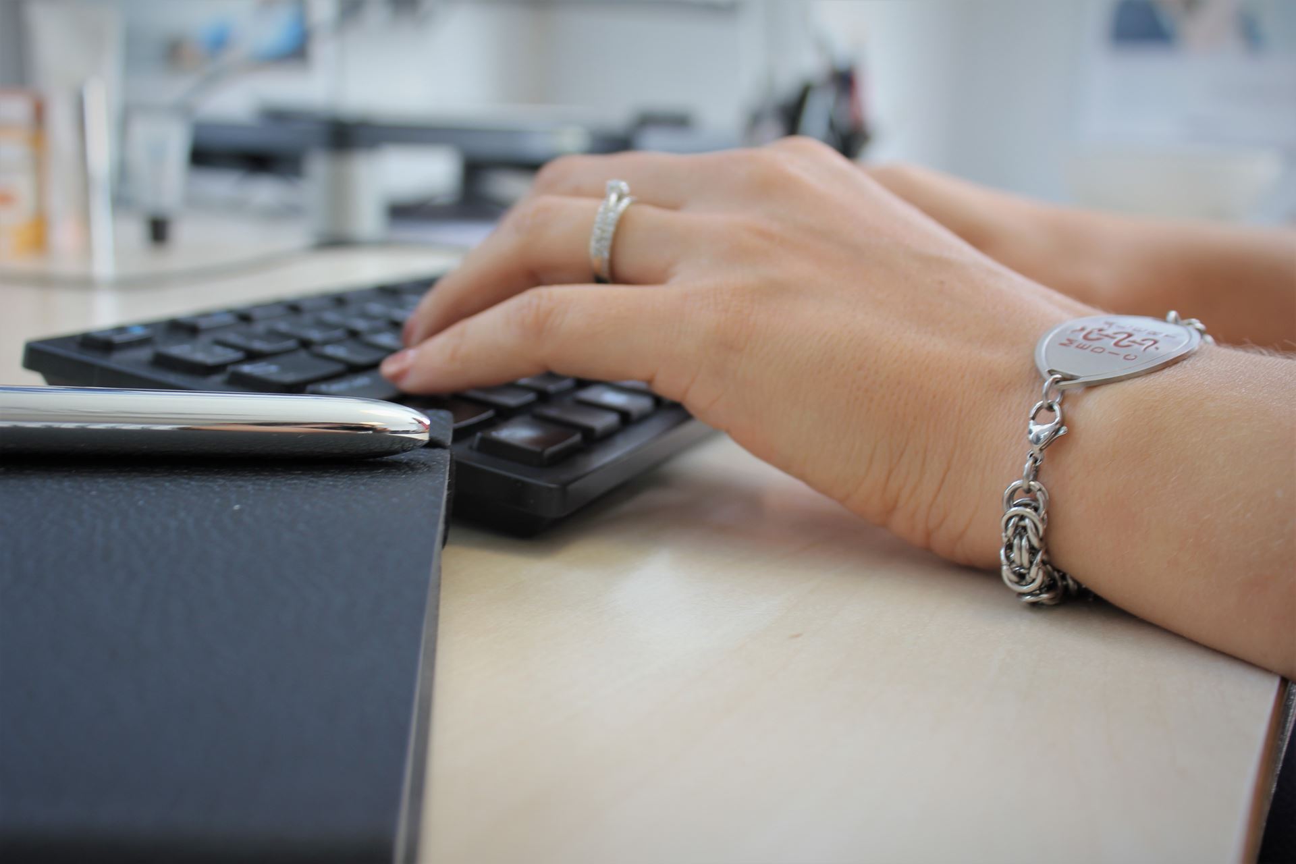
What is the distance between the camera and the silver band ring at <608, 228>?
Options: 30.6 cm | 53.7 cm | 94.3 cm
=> 30.6 cm
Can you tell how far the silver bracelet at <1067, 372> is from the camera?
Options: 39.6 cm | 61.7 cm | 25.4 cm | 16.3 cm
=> 25.4 cm
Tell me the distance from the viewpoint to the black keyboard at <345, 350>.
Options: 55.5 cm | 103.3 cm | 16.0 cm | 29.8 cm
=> 29.8 cm
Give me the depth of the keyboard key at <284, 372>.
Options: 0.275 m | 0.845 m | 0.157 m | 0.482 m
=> 0.275 m
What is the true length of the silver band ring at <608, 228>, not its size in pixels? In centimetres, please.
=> 2.3 cm
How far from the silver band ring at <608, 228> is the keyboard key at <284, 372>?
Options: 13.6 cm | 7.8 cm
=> 7.8 cm
